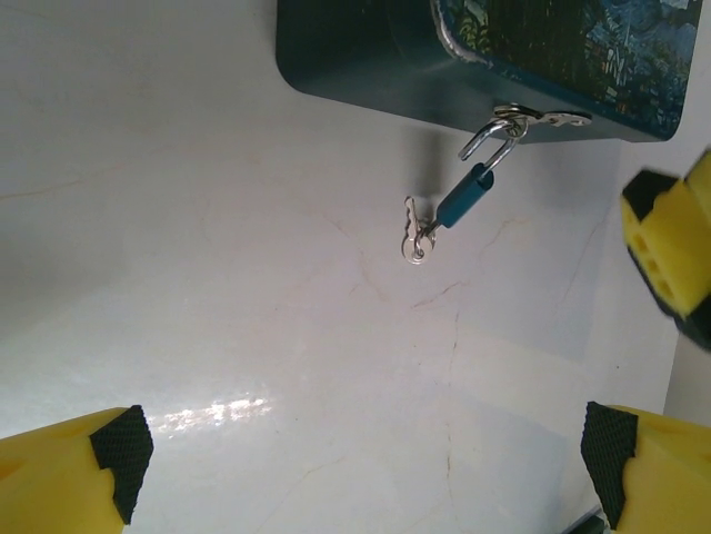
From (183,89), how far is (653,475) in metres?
0.150

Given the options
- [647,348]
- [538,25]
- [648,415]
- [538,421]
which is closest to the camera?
[648,415]

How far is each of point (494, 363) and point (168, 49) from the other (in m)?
0.239

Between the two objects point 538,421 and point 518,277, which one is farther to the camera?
point 538,421

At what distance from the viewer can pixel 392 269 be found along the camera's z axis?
0.203 m

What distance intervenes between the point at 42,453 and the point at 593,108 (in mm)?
174

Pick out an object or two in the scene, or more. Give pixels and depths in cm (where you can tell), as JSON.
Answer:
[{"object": "padlock", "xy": [463, 198], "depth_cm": 18.9}, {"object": "shackle", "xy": [494, 137]}]

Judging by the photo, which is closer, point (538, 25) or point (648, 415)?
point (648, 415)

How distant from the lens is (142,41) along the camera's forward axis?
4.92 inches

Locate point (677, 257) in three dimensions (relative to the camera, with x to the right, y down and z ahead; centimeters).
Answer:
(13.6, -0.4, 18.3)

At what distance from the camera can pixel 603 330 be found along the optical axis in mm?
378

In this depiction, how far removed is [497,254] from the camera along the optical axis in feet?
0.837

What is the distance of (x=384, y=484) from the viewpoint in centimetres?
22.5

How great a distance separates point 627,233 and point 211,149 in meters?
0.181

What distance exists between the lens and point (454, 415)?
0.255 m

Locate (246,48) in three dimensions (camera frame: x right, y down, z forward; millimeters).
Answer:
(-36, -72, 144)

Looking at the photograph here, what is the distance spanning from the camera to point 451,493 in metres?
0.266

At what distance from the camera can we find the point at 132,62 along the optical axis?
124 mm
